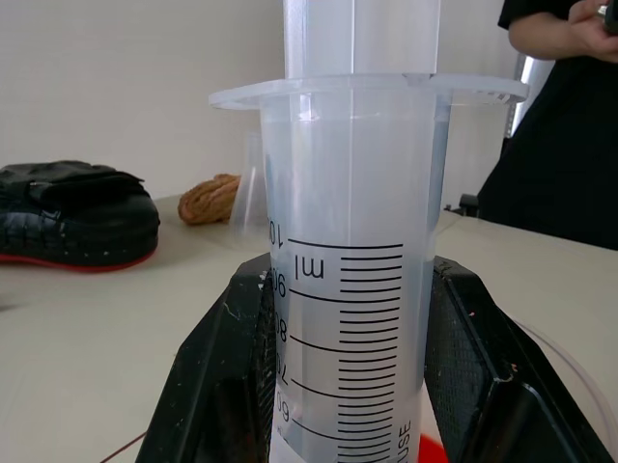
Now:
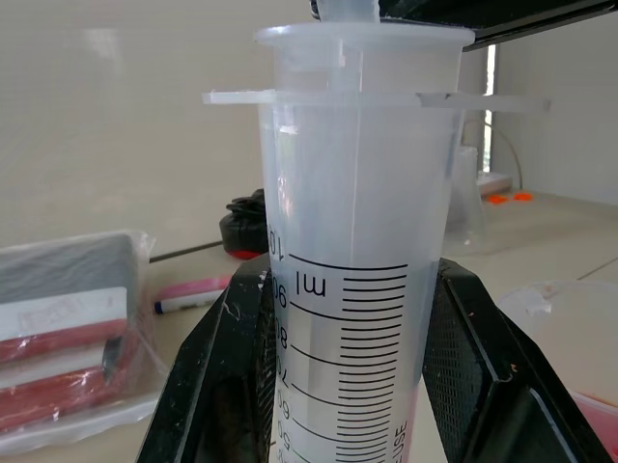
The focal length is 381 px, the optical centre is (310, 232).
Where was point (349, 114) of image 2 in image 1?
moved
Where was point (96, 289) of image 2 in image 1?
out of view
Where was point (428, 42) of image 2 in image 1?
moved
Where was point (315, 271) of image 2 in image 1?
moved
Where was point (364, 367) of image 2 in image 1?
moved
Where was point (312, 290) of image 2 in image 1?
moved
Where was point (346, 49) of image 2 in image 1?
moved
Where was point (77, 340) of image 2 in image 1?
out of view
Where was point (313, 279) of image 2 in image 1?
moved
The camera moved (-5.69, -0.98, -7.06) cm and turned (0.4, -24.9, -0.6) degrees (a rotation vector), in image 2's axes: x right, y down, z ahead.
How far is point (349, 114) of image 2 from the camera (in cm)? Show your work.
Same point in image 1: it moved, so can't triangulate
Depth by eye ≈ 6.2 cm
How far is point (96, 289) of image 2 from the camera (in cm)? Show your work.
Same point in image 1: out of view, so can't triangulate
Depth by eye ≈ 33.5 cm
